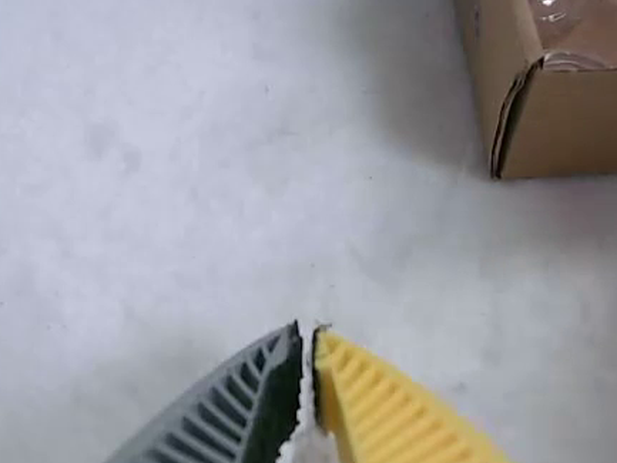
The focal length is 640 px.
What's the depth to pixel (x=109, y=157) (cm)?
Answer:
It's roughly 20.9 centimeters from the lens.
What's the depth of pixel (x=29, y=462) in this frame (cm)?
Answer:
I'd say 16.5 centimeters.
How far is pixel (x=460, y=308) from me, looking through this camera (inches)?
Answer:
Pixel (x=460, y=308) sits about 7.0 inches away.
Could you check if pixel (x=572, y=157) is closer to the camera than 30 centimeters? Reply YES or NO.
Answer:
YES
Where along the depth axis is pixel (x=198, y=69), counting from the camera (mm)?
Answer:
225 millimeters from the camera.
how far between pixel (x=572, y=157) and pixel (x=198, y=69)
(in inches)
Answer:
I get 5.0 inches.
